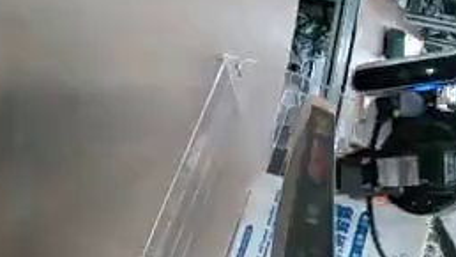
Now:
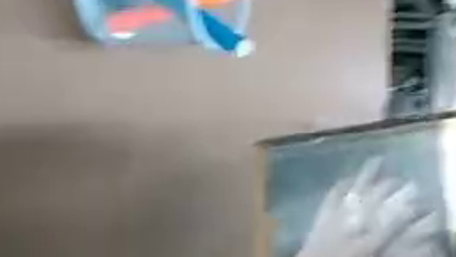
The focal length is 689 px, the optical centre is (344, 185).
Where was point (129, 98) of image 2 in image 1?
[34, 2]
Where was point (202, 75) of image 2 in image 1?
out of view
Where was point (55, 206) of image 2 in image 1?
out of view
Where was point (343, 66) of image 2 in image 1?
[255, 1]
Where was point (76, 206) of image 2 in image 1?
out of view
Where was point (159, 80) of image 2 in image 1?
out of view
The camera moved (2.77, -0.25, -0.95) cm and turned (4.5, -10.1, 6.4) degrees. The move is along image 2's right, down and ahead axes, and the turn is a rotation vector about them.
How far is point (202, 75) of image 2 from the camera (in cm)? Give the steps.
Same point in image 1: out of view, so can't triangulate
Depth ~ 68.4 cm
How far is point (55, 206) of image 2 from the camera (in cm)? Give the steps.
Same point in image 1: out of view, so can't triangulate
Depth ~ 50.7 cm
